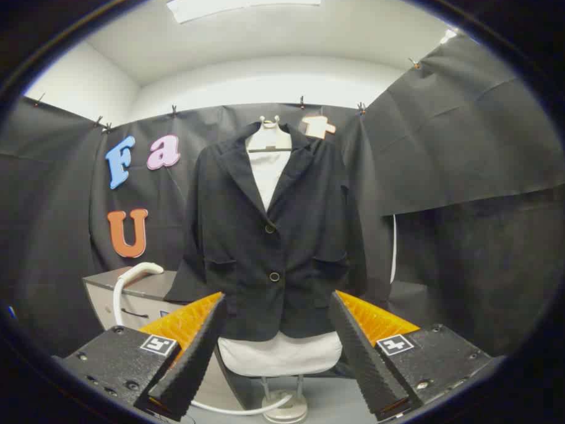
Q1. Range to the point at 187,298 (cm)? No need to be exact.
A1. 41

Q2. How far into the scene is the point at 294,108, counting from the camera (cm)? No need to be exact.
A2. 104

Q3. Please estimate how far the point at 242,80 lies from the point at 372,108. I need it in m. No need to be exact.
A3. 0.86

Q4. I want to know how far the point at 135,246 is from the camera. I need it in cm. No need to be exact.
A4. 84

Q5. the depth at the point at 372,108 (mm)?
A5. 917

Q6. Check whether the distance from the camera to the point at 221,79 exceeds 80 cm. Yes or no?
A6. yes

